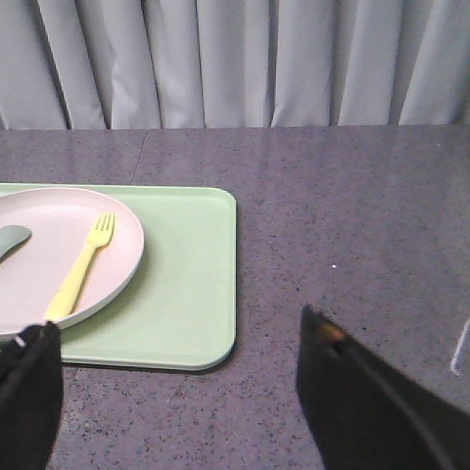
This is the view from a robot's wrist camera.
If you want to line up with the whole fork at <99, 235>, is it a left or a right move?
Left
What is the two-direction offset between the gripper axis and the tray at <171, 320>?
Left by 0.1 cm and down by 15.7 cm
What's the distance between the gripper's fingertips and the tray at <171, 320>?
31.1 cm
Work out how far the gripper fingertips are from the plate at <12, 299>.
36.9 cm
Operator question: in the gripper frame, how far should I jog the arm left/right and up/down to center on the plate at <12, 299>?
Left by 15.0 cm and down by 15.4 cm
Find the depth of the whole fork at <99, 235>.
52.8 cm
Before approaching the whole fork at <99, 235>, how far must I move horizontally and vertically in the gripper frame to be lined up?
Left by 8.0 cm and down by 12.6 cm
